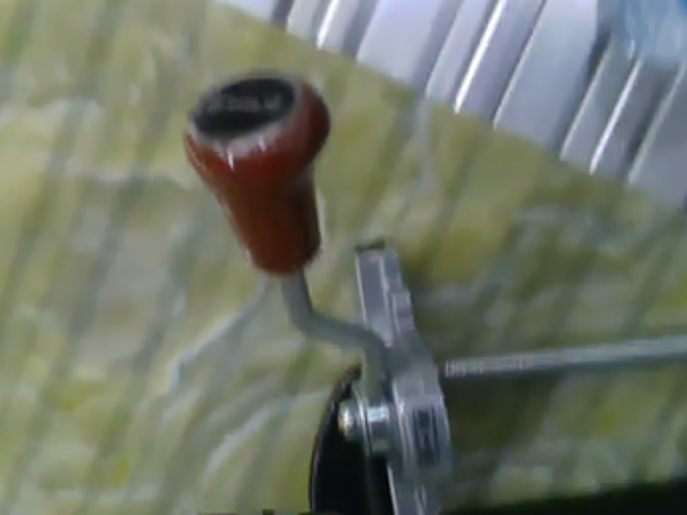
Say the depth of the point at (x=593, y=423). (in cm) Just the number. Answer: 50.5
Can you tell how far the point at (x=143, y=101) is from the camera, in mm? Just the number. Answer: 453
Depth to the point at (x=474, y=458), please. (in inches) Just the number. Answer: 19.8
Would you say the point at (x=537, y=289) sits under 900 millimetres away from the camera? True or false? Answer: true
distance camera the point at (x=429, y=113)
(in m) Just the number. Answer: 0.468
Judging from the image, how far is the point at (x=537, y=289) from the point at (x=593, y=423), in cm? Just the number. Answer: 8.4
